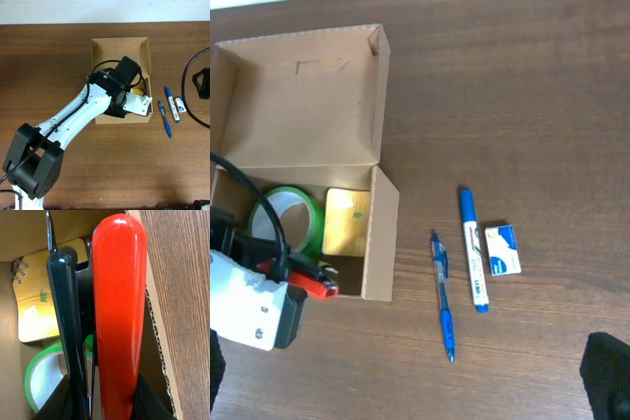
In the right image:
What's the depth to the container at (300, 111)? A rough figure will do. Spell it out.
=> Forty-one centimetres
distance from camera to point (542, 68)? A rough figure will do. Spell it out.
=> Forty-eight centimetres
Please tell me the depth of point (517, 329) as seen from the camera. A rough figure will do. Spell it out.
=> Forty-two centimetres
distance camera point (539, 327)
A rough figure will do. Spell it out.
=> Forty-one centimetres
What's the distance to point (253, 77) from the camera position? A rough figure will do. Spell it out.
=> Forty-four centimetres
Camera-to-point (219, 324) range? A rough figure will do. Spell it out.
=> Twenty-seven centimetres
For this image, determine the depth of point (385, 44). A rough figure will do. Spell it out.
=> Forty centimetres
